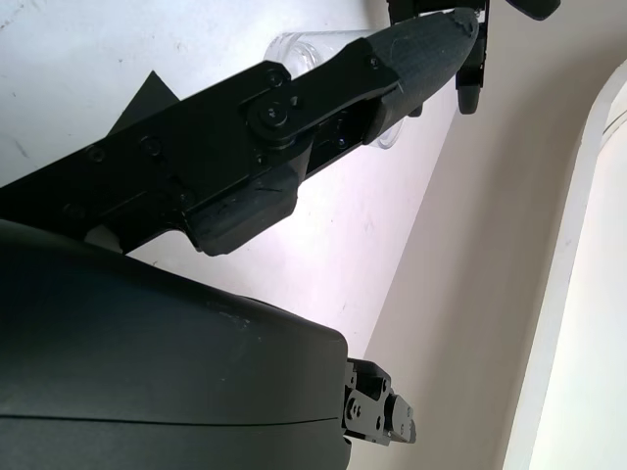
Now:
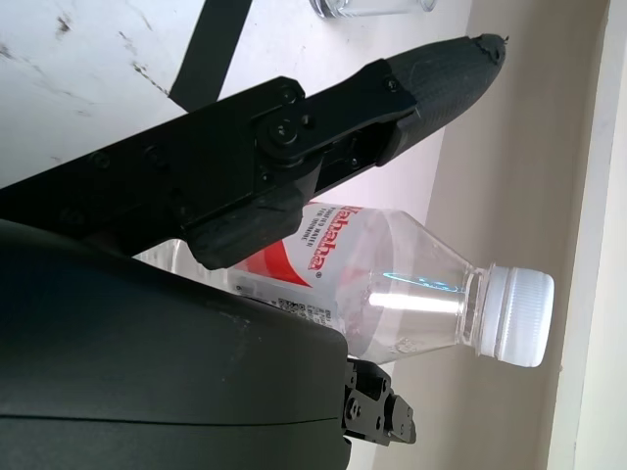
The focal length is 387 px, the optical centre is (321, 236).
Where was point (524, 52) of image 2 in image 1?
[500, 158]
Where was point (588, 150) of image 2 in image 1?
[549, 267]
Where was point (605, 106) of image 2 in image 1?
[570, 227]
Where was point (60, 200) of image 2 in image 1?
on the gripper
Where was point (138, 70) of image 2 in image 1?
hidden
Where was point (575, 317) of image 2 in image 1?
[519, 443]
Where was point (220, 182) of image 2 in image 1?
on the gripper
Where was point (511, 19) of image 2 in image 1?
[492, 124]
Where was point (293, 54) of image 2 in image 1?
hidden
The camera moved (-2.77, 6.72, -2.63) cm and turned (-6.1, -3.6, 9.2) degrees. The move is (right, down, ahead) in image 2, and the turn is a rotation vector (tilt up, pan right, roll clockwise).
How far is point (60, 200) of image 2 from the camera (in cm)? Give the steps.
Match in image 1: it moves with the camera, so can't triangulate
Estimated depth ≈ 6.7 cm
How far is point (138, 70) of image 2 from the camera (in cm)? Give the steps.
Match in image 1: hidden, so can't triangulate
Estimated depth ≈ 17.5 cm
